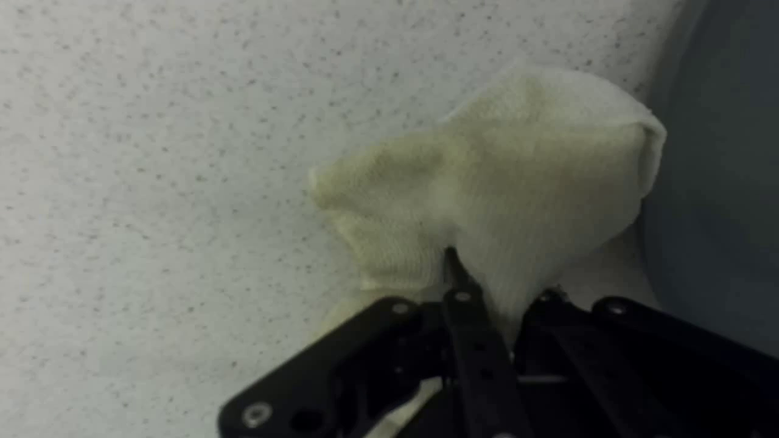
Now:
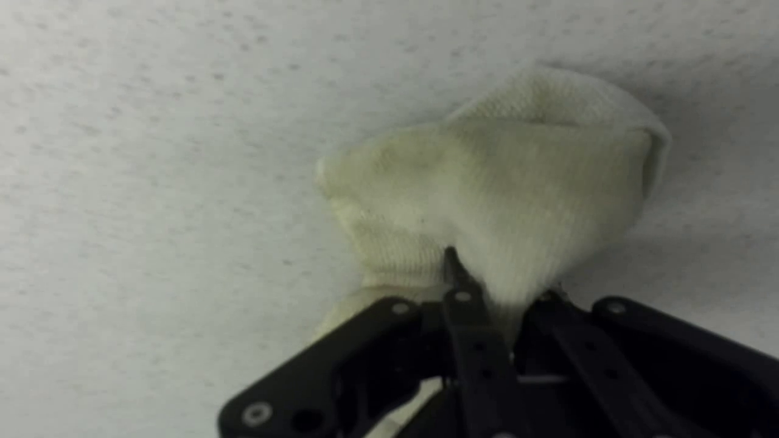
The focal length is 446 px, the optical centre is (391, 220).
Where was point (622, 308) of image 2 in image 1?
on the gripper
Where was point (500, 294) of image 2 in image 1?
moved
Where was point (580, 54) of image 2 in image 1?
[163, 49]
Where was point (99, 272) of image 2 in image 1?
out of view
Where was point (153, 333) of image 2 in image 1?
out of view
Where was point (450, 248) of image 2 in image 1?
moved
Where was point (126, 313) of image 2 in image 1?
out of view
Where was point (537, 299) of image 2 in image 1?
on the gripper
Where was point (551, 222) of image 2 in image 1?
moved
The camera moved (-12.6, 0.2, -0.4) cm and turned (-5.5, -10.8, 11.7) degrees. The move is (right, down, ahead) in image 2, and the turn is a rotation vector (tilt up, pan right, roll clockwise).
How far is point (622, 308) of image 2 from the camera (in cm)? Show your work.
In image 1: it moves with the camera, so can't triangulate
Estimated depth ≈ 11.8 cm
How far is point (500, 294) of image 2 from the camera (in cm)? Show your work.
In image 1: it moved, so can't triangulate
Estimated depth ≈ 13.9 cm
